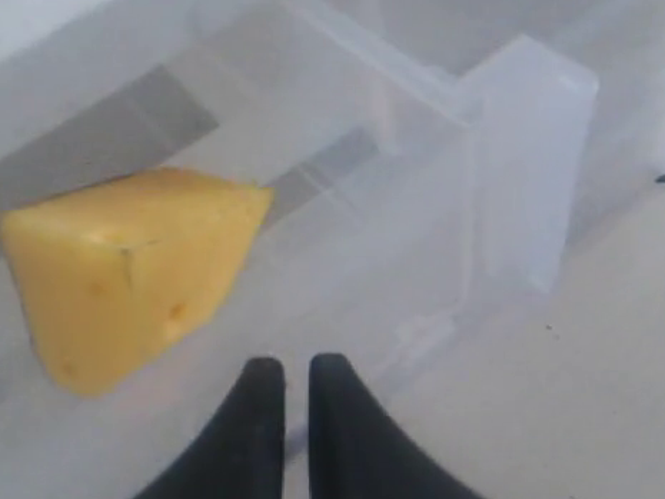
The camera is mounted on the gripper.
**Question:** camera to the point at (599, 135) distance pls
(in centimeters)
**Answer:** 31.3

**Question:** camera to the point at (544, 56) distance pls
(in centimeters)
**Answer:** 25.1

**Question:** camera to the point at (332, 326) distance pls
(in centimeters)
**Answer:** 28.0

**Question:** camera to the point at (102, 458) distance pls
(in centimeters)
**Answer:** 24.8

